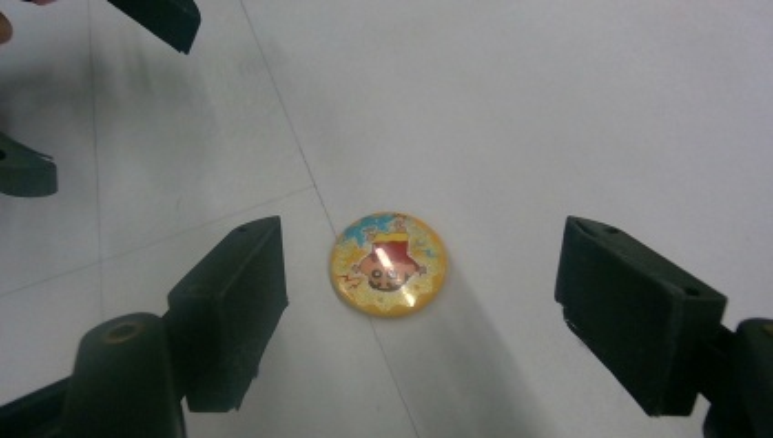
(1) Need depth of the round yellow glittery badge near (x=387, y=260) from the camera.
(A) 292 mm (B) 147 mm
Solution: (B) 147 mm
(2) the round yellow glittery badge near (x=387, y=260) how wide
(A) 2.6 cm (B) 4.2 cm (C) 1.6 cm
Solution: (B) 4.2 cm
